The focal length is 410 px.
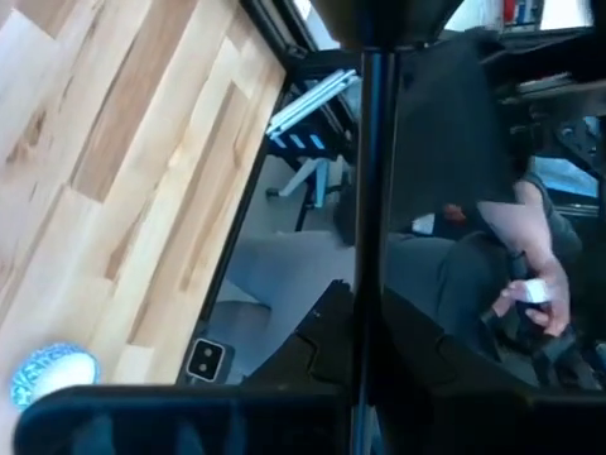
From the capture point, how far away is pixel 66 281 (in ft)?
1.222

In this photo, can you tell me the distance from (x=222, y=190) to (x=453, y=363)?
0.501 meters

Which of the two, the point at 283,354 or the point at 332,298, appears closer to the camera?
the point at 283,354

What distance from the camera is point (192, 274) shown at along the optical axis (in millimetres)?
511

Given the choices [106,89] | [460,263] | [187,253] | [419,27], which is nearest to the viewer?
[419,27]

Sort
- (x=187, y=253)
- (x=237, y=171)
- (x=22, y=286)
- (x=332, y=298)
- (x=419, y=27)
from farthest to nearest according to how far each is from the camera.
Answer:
(x=237, y=171)
(x=187, y=253)
(x=22, y=286)
(x=332, y=298)
(x=419, y=27)

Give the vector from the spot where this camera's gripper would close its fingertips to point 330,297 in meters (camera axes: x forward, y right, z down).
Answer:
(-0.019, -0.008, -0.005)

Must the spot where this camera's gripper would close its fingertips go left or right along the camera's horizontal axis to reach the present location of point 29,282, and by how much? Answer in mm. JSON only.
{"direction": "left", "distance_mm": 242}

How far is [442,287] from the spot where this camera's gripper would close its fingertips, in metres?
0.562

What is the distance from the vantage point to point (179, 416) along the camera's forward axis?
0.117 ft

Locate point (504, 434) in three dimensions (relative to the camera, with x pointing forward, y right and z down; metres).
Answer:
(0.037, 0.019, 0.019)

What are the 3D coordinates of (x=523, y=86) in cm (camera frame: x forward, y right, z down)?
(13.8, 7.6, -4.8)

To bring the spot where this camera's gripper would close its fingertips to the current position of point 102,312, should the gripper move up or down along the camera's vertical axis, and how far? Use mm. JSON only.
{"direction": "down", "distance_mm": 64}

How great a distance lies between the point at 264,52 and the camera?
582mm

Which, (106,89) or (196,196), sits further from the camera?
(196,196)

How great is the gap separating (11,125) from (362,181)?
1.149 ft

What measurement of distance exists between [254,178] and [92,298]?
0.914 ft

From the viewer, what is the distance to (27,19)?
32.1cm

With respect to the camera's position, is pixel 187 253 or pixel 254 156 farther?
pixel 254 156

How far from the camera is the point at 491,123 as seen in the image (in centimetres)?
14.1

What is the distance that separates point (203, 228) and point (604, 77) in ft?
1.502

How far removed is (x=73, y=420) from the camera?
0.036 m

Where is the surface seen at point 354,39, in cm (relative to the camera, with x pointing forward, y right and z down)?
(6.2, 0.8, -2.9)

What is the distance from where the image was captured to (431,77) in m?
0.136

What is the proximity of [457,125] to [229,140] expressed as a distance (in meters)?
0.437

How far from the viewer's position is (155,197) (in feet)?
1.470

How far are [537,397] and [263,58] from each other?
0.608 m
